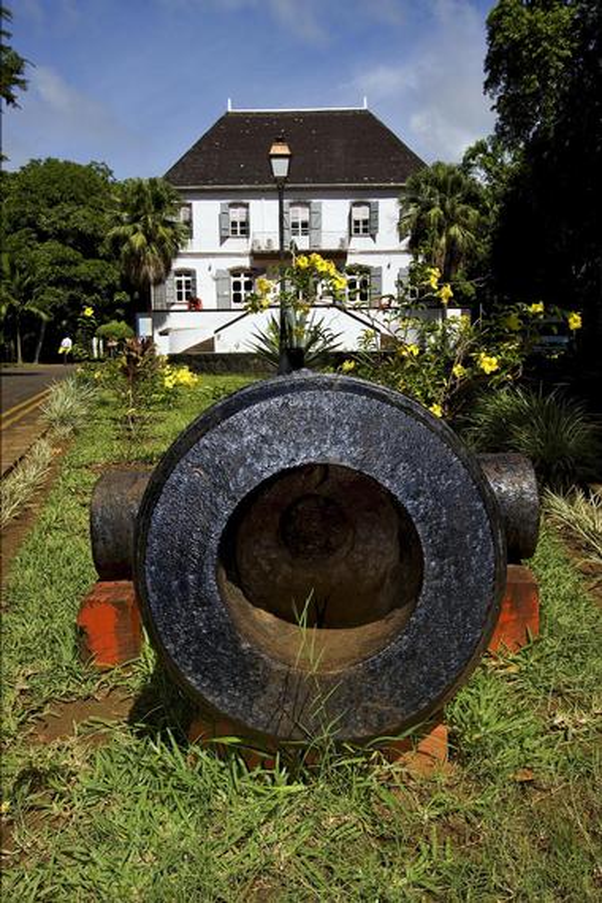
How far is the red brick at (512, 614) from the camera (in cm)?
321.3
